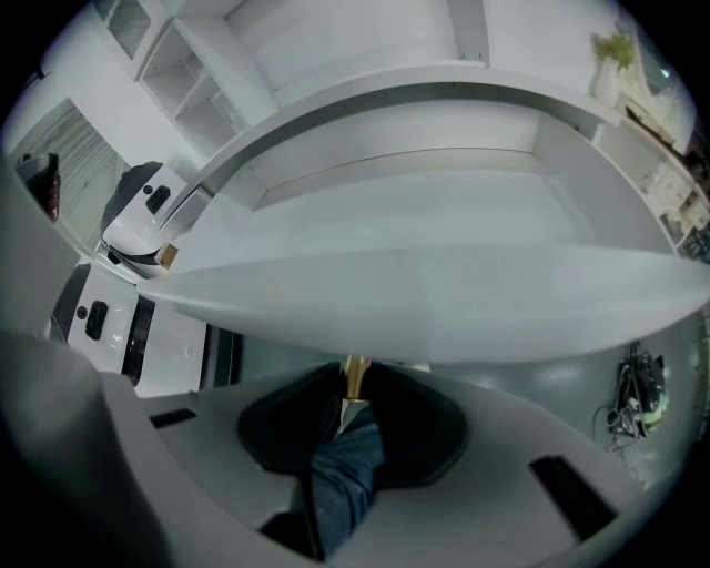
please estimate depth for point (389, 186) 0.200m
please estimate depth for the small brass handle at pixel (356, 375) 0.100m
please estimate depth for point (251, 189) 0.273m
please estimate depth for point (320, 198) 0.239m
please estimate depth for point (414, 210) 0.170m
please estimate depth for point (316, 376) 0.081m
